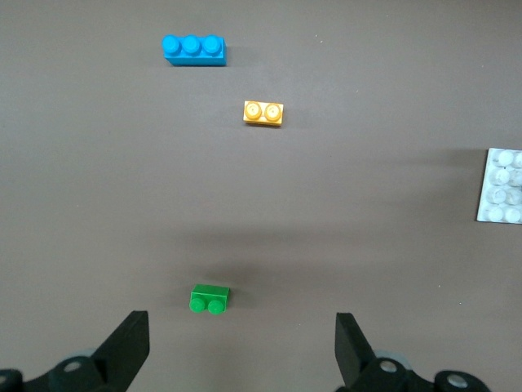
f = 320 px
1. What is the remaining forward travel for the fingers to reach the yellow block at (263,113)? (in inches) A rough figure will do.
14 inches
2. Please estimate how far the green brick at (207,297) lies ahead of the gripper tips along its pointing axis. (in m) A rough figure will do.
0.37 metres
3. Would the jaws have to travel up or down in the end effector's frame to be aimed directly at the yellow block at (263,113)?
up
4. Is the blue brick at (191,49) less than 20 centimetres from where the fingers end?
no
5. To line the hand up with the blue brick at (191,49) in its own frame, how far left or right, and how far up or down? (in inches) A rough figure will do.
left by 4 inches, up by 10 inches
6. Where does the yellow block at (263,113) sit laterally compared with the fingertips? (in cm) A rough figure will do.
right by 1 centimetre
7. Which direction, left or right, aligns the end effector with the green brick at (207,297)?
left
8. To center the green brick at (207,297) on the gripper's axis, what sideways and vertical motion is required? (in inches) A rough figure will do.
left by 3 inches, down by 6 inches
